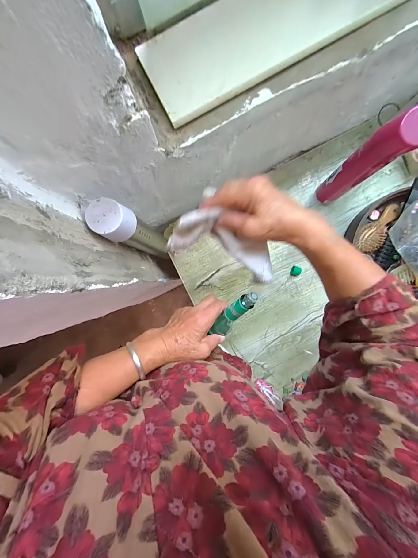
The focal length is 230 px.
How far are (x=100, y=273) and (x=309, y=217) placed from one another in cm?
26.1

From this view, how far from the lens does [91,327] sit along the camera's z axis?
1.27 metres

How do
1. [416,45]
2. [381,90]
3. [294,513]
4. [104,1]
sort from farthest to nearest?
[381,90]
[416,45]
[104,1]
[294,513]

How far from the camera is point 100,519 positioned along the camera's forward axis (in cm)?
16.1

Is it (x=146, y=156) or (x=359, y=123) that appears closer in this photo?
(x=146, y=156)

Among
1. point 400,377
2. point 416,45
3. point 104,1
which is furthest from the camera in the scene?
point 416,45

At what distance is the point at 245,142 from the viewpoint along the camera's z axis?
15.06 inches

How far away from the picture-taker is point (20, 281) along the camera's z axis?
15.8cm

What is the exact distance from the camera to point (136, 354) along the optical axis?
0.32 meters

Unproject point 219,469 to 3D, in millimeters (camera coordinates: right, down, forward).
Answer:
(9, 166, 198)

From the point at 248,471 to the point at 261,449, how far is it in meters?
0.02

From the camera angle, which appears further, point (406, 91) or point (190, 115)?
point (406, 91)

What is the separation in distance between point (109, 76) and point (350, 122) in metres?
0.53

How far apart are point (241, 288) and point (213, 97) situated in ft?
1.24

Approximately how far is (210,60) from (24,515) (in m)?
0.49

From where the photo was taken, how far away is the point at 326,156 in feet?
1.76

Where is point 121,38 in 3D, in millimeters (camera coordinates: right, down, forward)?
(-115, -315, 298)

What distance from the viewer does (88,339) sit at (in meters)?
1.26

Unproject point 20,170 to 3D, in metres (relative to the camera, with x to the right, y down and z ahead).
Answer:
(-0.184, -0.105, 0.221)

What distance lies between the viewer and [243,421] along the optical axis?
22.6 centimetres

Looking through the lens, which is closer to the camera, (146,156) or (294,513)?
(294,513)

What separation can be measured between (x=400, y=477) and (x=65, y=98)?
1.275 ft

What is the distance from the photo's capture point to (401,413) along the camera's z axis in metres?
0.20
